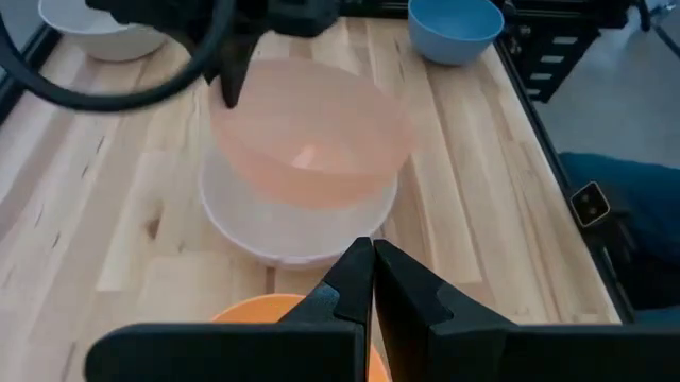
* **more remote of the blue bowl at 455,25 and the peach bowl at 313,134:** blue bowl
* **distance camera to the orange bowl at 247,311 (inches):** 11.1
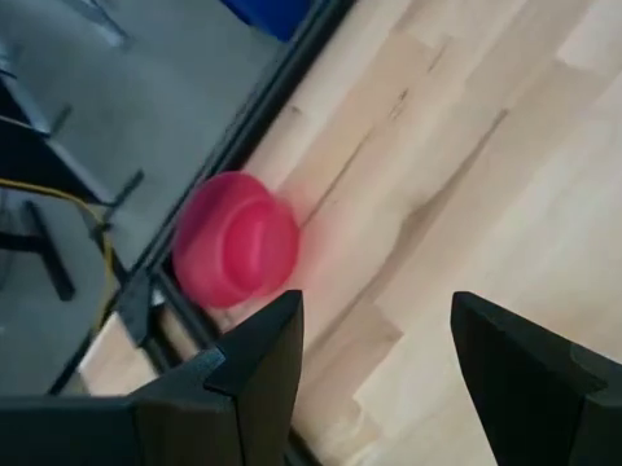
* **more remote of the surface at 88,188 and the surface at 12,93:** surface at 12,93
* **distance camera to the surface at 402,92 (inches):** 13.6
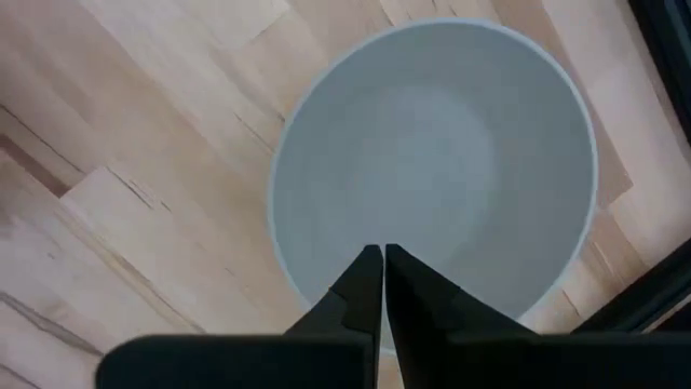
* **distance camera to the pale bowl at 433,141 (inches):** 9.0
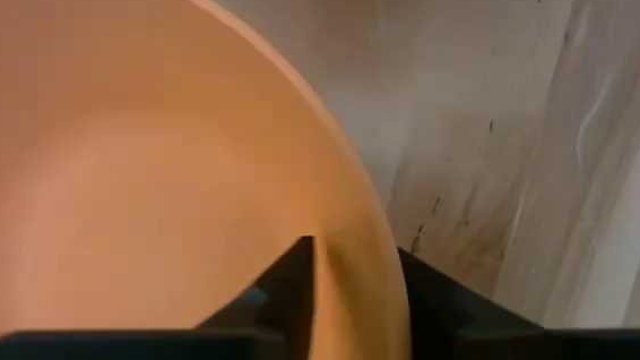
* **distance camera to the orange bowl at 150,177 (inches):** 5.1
